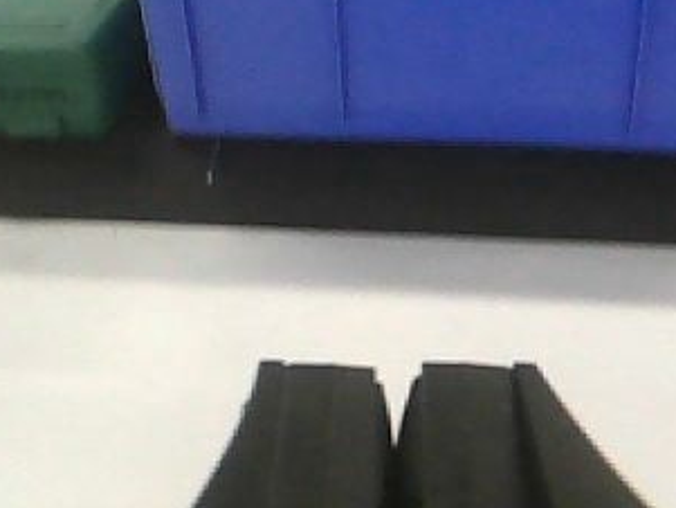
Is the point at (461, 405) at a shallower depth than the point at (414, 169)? yes
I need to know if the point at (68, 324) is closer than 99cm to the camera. yes
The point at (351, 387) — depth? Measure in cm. Looks like 11.4cm.
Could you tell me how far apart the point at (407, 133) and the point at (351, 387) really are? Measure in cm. ~64.1cm
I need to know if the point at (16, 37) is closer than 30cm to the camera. no
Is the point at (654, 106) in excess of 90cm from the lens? no
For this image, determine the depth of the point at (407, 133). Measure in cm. About 74.6cm.
